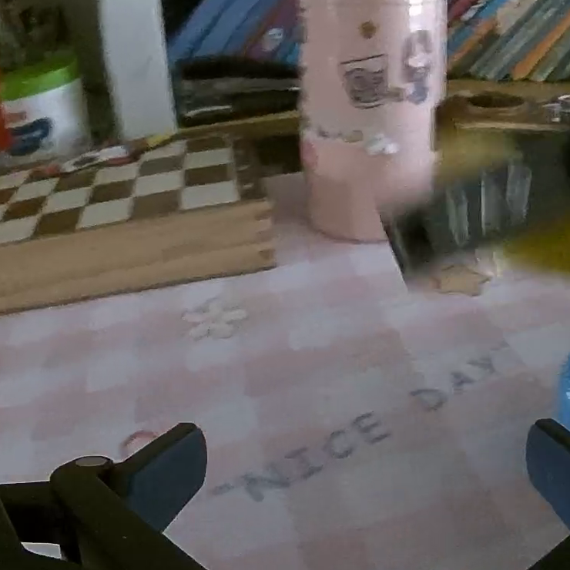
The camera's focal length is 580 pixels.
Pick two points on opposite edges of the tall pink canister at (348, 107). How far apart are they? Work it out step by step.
Real size ≈ 8.1 cm
Edge pixels: (300, 109), (435, 106)
Size in pixels = √((435 − 300)² + (109 − 106)²) = 135 px
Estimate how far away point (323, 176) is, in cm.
34.9
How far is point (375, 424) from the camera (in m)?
0.239
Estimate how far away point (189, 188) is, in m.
0.328
